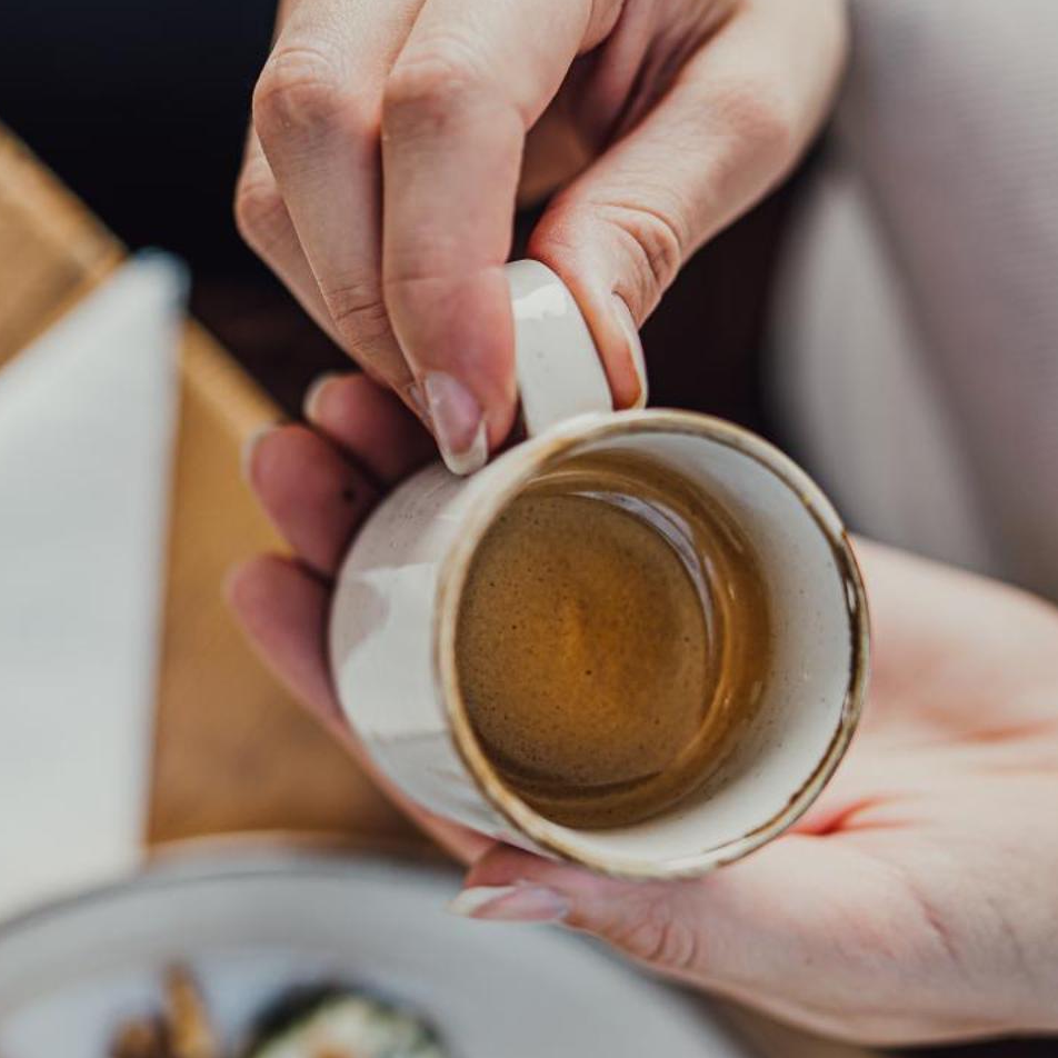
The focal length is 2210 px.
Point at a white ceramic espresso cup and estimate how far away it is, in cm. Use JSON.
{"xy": [440, 555], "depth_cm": 29.0}
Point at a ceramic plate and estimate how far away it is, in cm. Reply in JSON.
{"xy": [280, 921], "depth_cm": 45.4}
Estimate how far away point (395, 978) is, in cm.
46.0
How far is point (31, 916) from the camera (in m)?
0.438
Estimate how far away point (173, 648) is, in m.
0.448
